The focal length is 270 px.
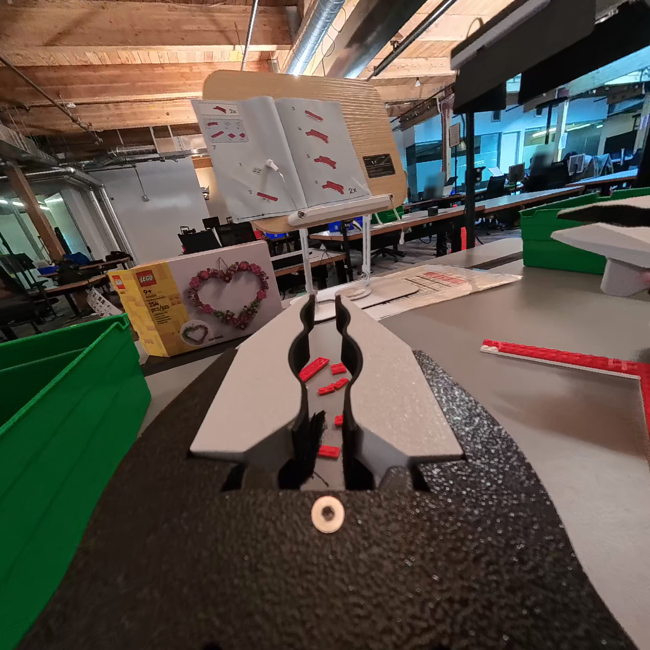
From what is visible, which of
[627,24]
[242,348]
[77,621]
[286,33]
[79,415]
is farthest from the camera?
[286,33]

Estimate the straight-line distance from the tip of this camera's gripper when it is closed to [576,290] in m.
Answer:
0.432

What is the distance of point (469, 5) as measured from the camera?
3.901 meters

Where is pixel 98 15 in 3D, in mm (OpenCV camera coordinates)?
(-2465, -3363, 2966)

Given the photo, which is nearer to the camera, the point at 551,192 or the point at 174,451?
the point at 174,451

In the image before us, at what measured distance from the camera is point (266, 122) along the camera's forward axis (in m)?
0.410

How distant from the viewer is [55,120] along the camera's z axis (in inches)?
173.83

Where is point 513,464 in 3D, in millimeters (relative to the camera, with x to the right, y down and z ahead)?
(43, 32, 62)

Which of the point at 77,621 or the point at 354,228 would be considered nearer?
the point at 77,621

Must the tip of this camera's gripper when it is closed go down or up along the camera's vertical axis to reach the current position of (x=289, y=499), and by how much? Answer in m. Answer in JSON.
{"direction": "down", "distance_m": 0.048}

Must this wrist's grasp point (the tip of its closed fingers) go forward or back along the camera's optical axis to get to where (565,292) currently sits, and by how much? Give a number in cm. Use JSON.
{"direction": "forward", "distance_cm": 24.0}

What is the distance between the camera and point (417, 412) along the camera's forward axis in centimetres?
7.3

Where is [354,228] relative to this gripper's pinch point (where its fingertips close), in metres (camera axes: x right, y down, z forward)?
(0.218, -0.693, 1.853)

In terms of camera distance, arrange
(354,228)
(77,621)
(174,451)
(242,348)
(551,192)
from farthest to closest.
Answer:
(551,192) > (354,228) > (242,348) > (174,451) > (77,621)

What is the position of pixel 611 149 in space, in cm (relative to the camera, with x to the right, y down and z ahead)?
(508.7, -311.0, 484.1)

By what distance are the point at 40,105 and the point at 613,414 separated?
669.2 cm

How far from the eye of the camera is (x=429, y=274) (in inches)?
23.18

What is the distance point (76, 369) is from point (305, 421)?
196 millimetres

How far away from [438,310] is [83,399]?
1.348ft

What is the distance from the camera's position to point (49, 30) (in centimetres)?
288.2

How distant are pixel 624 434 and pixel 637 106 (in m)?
8.074

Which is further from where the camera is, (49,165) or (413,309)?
(49,165)

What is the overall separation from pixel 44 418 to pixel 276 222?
0.349 m

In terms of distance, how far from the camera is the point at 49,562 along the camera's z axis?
135 mm

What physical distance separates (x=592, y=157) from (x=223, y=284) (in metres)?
6.830

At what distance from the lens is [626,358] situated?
0.800ft

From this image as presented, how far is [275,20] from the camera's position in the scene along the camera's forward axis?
354.5 centimetres
